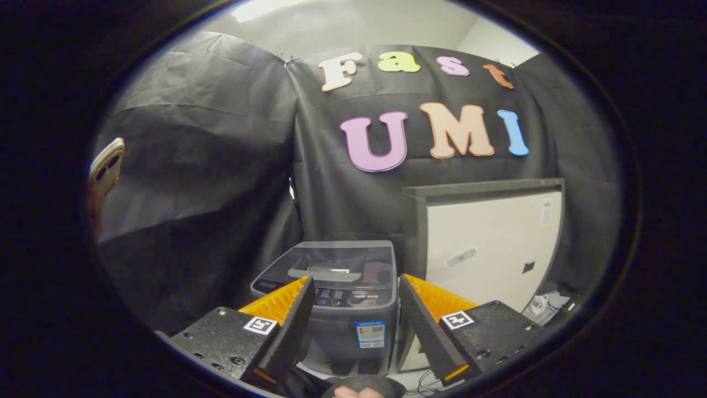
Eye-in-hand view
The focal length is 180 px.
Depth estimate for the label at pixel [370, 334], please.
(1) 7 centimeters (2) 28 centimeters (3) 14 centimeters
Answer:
(3) 14 centimeters
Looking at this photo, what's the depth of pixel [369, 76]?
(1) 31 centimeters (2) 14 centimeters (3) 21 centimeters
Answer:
(1) 31 centimeters
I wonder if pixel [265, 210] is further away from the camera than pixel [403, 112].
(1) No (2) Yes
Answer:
(2) Yes
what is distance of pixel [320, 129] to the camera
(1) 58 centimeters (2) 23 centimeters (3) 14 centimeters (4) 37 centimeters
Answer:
(4) 37 centimeters
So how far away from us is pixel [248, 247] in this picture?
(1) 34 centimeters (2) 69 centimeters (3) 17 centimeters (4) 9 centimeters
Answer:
(1) 34 centimeters
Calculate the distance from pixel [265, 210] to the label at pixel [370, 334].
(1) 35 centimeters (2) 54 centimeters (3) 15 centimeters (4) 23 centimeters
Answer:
(1) 35 centimeters
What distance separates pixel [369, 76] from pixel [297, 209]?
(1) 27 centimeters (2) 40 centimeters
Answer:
(2) 40 centimeters
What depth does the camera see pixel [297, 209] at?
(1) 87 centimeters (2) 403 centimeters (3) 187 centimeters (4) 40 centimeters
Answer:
(4) 40 centimeters
